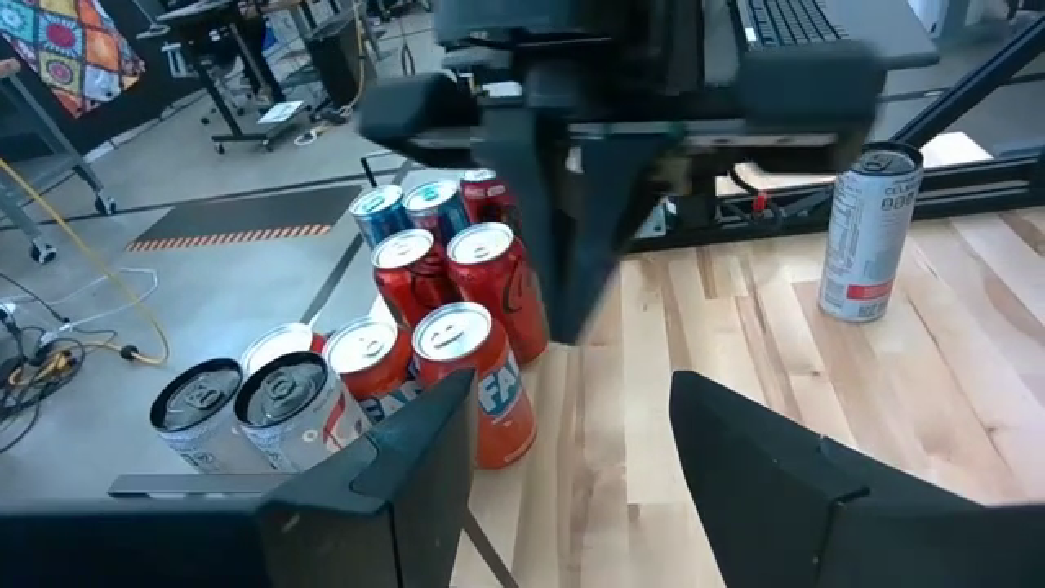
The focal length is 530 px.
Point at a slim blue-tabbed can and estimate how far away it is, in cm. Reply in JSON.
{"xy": [379, 213], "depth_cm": 48.6}
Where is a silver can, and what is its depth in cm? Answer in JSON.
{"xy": [299, 415], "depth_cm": 28.1}
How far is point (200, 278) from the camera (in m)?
2.660
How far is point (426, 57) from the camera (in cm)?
449.1
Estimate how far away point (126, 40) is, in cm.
473.2
